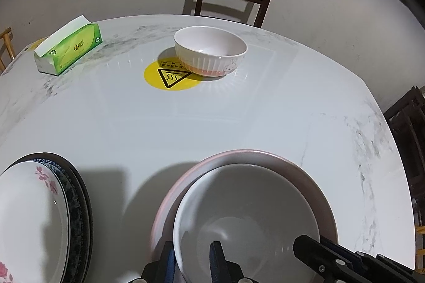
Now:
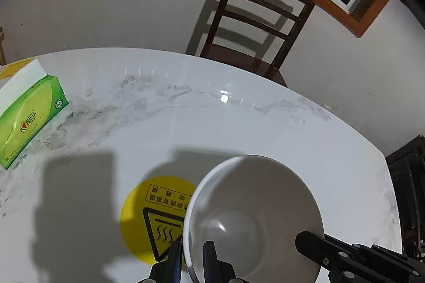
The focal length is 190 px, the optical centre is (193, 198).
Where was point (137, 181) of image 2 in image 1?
[154, 60]
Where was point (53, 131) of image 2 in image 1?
[94, 53]
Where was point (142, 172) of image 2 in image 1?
[156, 57]
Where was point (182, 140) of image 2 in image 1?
hidden
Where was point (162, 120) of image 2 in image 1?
[166, 39]
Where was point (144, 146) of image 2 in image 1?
[157, 49]
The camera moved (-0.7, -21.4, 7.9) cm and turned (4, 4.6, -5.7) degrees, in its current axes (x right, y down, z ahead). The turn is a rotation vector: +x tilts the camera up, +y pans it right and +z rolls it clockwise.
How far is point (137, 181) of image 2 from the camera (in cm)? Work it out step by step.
In image 1: (154, 60)
Lens distortion: too large to triangulate
Estimated depth ≈ 20.0 cm
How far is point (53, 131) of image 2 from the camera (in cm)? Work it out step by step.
In image 1: (94, 53)
Lens distortion: too large to triangulate
Estimated depth ≈ 19.6 cm
